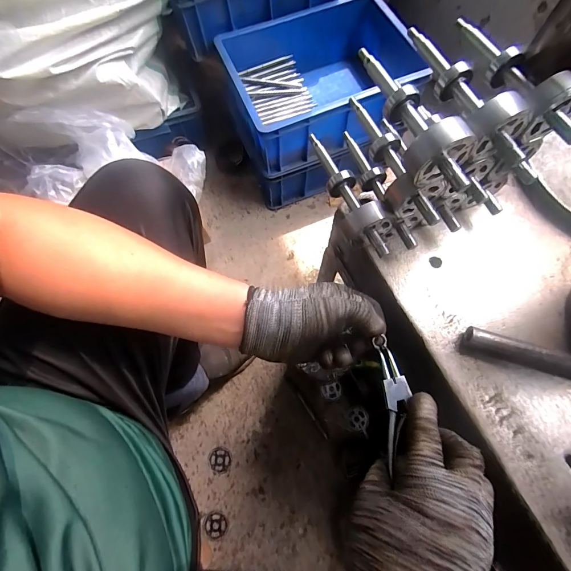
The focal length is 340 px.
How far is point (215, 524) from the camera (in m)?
0.671
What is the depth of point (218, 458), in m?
0.713
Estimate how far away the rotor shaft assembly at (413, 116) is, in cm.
28.0
